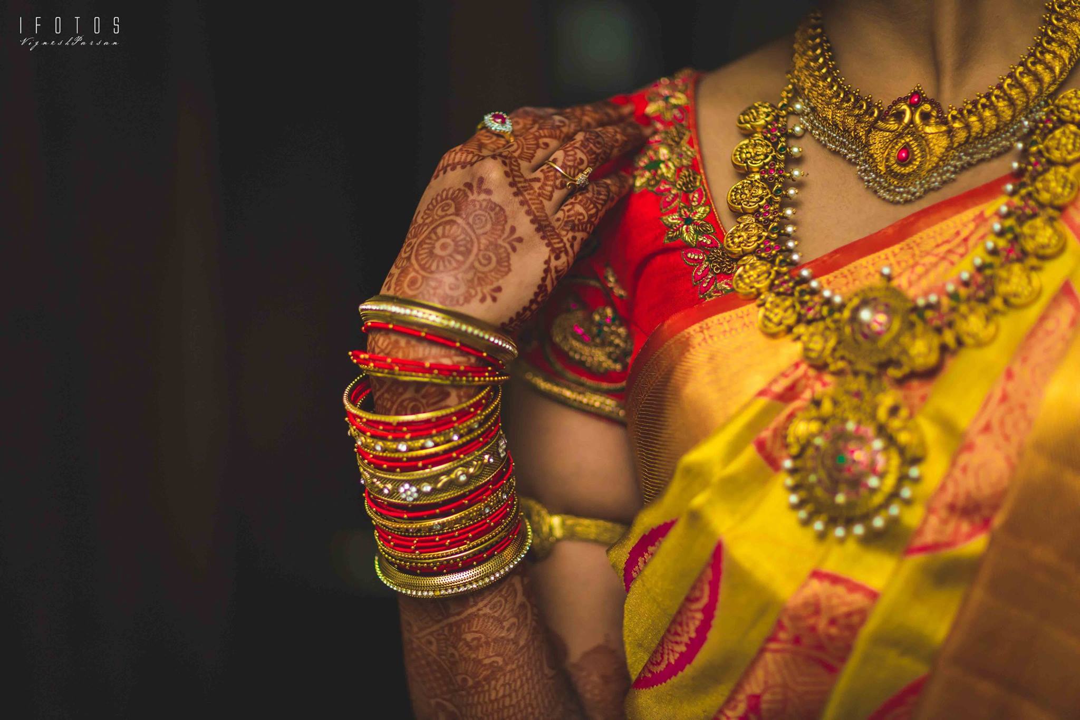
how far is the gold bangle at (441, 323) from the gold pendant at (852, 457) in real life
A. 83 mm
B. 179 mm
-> B.
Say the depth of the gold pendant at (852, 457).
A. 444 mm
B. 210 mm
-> A.
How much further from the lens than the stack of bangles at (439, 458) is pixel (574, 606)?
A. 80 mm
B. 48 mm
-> A.
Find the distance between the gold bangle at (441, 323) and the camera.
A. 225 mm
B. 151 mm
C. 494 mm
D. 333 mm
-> C.
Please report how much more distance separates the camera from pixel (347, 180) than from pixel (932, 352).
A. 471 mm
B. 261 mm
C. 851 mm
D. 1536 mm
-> B.
